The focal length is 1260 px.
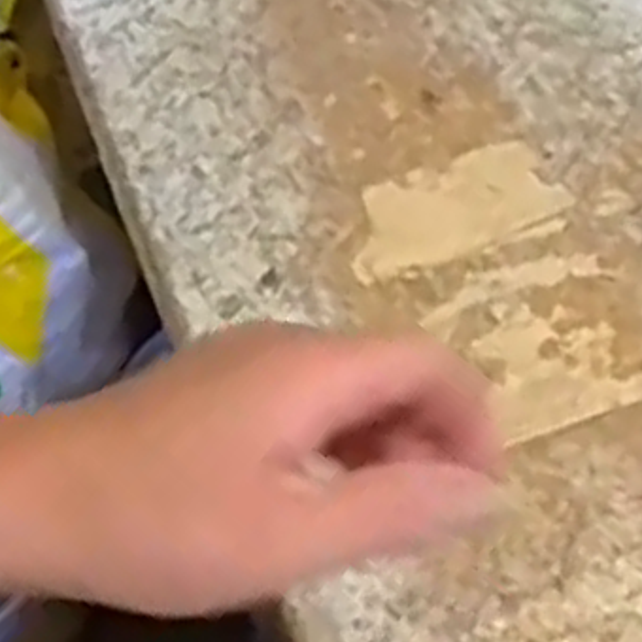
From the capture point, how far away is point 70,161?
33.92 inches

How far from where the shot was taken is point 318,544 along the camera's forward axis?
0.286 metres

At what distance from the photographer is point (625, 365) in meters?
0.575

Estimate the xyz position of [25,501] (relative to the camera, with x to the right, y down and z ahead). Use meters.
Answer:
(-0.064, 0.039, 0.274)

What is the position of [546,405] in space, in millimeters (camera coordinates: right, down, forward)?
(99, 37, 561)

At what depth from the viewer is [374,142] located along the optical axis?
0.617 meters

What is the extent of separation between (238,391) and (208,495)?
0.027m

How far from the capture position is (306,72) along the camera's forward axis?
0.636 meters

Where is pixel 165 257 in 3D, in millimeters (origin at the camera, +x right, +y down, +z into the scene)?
(-71, -29, 574)

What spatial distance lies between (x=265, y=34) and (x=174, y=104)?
67 mm

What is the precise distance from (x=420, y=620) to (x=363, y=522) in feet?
0.755

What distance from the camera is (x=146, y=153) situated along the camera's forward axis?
1.965 feet

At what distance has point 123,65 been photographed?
0.625 meters

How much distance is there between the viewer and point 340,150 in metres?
0.613

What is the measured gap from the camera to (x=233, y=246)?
1.906 ft
